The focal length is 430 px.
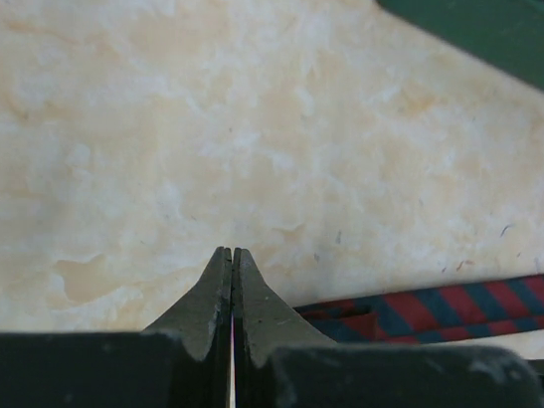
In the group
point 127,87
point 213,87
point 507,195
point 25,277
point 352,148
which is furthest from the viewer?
point 507,195

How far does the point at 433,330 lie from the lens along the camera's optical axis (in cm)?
35.6

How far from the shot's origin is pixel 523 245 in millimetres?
433

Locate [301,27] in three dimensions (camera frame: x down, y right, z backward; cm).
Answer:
(-14.6, 2.4, -35.7)

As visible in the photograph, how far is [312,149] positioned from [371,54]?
0.366 ft

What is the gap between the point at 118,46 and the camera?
28.9 centimetres

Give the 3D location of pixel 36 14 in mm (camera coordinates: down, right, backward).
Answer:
(-125, -155, -267)

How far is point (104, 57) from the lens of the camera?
0.930 feet

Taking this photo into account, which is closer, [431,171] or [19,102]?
[19,102]

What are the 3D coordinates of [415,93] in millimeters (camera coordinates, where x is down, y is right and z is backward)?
(-100, 128, -400)

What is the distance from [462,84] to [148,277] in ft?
1.134

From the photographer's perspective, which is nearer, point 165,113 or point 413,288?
point 165,113

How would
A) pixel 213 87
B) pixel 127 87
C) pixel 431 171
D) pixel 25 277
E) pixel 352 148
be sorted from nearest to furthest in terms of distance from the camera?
pixel 25 277 < pixel 127 87 < pixel 213 87 < pixel 352 148 < pixel 431 171

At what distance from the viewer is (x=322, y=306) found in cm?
32.4

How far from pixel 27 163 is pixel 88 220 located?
5.1 cm

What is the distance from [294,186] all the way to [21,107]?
0.197 meters

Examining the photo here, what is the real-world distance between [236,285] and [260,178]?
0.217 m

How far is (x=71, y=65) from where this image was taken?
0.272m

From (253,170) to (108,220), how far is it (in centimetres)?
11.0

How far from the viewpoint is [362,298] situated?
339mm

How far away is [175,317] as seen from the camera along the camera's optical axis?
0.085 metres

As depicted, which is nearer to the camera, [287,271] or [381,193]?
[287,271]

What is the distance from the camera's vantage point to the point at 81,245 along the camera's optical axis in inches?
10.25
